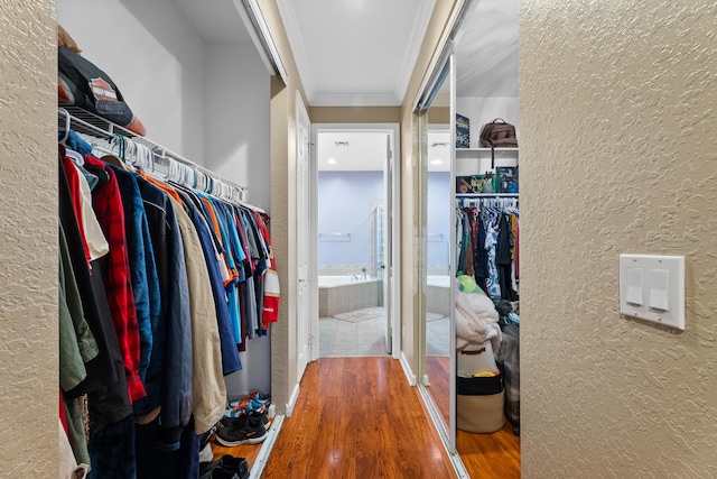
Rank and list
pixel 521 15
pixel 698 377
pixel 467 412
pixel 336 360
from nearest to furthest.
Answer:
pixel 698 377 → pixel 521 15 → pixel 467 412 → pixel 336 360

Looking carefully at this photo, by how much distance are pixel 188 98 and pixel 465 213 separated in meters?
2.16

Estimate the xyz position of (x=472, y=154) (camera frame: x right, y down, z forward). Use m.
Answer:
(0.96, -0.72, 2.81)

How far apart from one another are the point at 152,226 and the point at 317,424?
1755 mm

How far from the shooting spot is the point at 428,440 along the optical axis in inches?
79.8

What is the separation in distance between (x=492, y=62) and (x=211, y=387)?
2568 millimetres

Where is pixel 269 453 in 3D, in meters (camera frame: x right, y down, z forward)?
(-0.51, 1.22, 1.89)

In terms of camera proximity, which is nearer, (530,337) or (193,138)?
(530,337)

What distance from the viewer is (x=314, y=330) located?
330 centimetres

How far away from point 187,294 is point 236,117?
1744mm

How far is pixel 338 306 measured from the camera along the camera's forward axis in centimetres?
543

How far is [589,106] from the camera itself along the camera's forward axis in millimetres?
685

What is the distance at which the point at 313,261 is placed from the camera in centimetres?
330

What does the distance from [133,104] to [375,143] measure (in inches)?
144

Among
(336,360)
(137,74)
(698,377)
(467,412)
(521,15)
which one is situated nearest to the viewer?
(698,377)

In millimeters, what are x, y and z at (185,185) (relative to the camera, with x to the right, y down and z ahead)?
(-763, -237, 1461)

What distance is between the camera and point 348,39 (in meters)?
2.45

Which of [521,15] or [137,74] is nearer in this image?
[521,15]

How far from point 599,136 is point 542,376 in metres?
0.61

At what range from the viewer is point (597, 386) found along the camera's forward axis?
0.68 metres

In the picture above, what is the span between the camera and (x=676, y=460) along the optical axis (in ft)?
1.71

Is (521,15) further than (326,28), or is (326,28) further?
(326,28)

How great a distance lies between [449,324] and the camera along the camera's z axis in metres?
1.99
